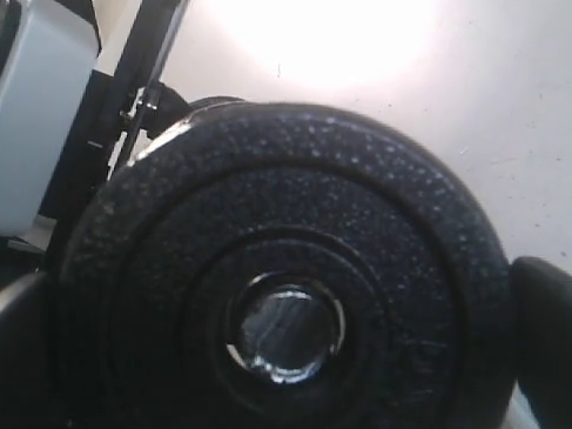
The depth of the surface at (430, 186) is 96 mm.
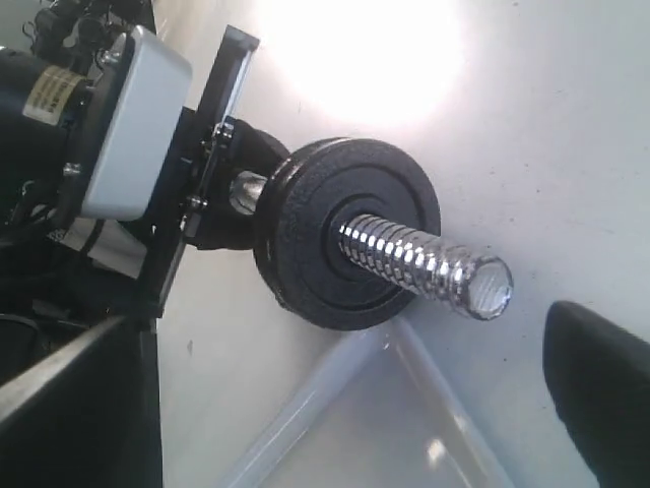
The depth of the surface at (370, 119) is 334 mm.
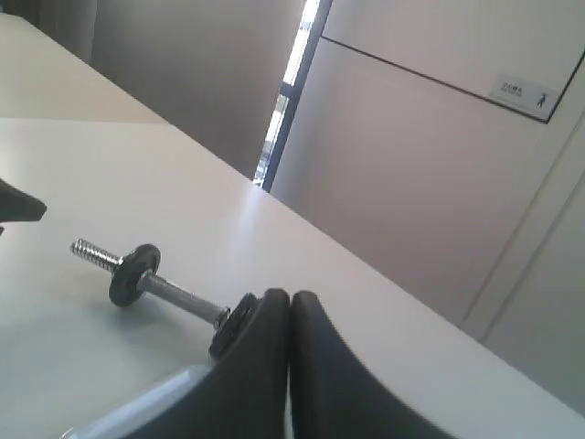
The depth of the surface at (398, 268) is 1700 mm.
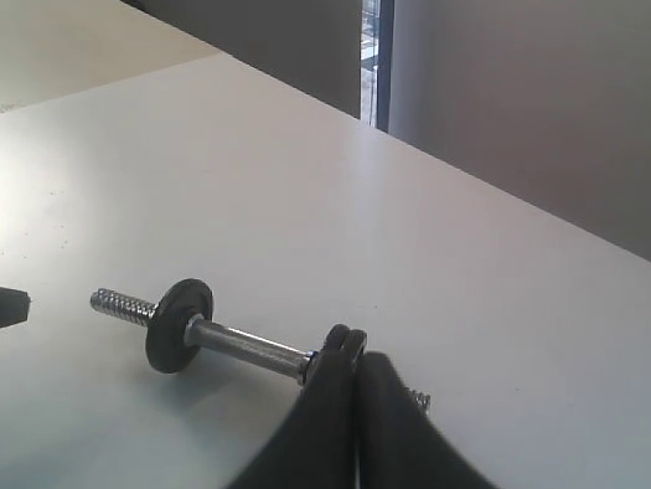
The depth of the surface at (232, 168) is 889 mm.
